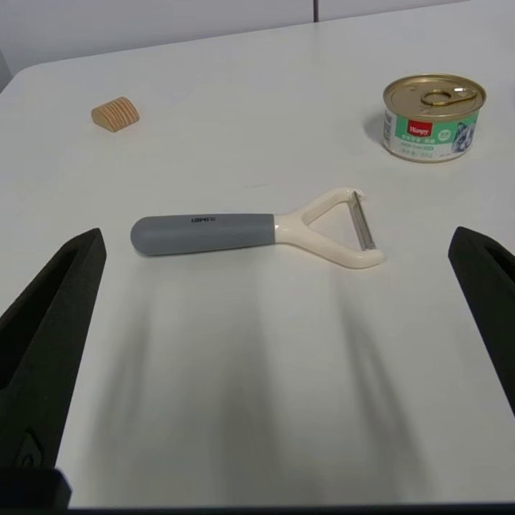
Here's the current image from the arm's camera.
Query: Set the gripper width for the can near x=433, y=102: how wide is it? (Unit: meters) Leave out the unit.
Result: 0.057
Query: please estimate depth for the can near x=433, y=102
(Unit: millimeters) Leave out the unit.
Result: 308
